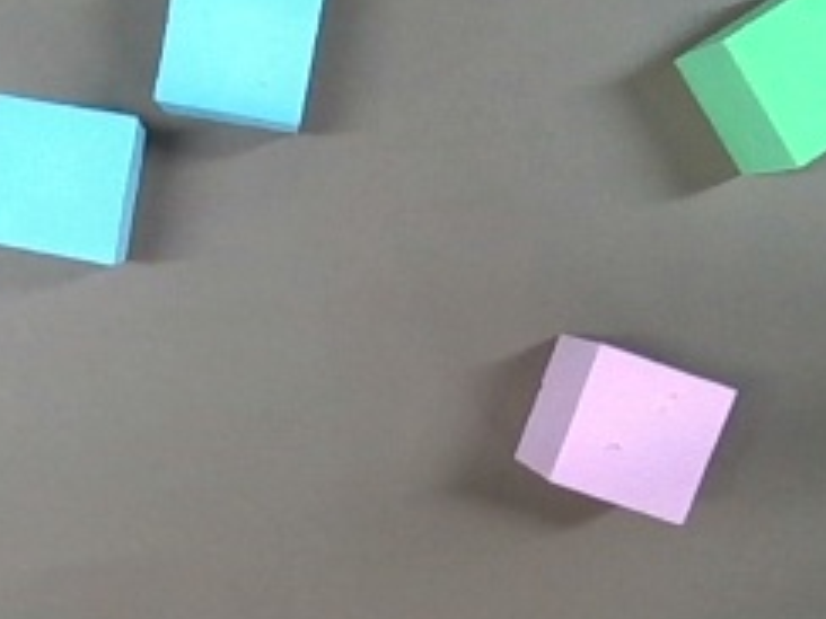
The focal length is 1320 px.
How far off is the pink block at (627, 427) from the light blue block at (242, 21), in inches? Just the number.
9
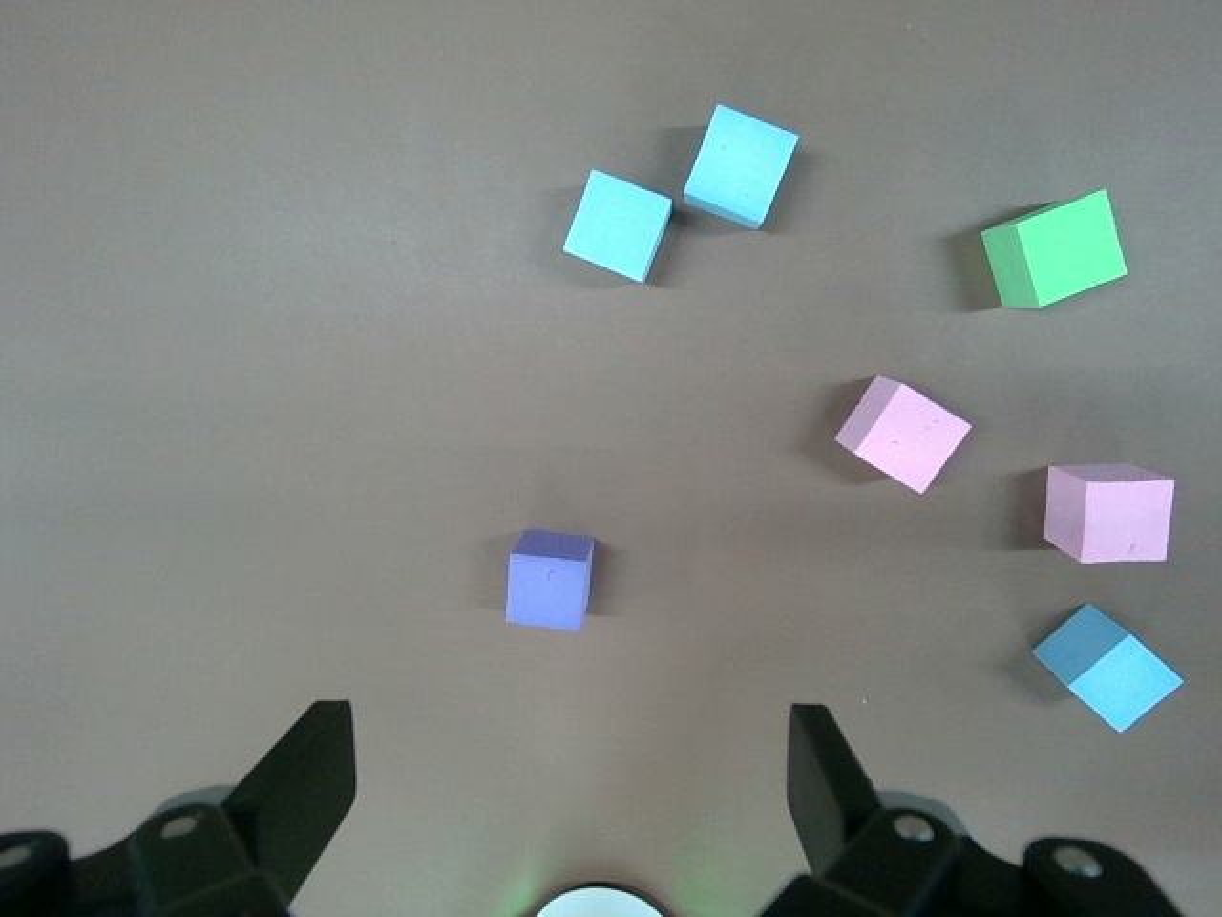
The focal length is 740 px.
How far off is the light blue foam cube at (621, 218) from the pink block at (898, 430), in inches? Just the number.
10
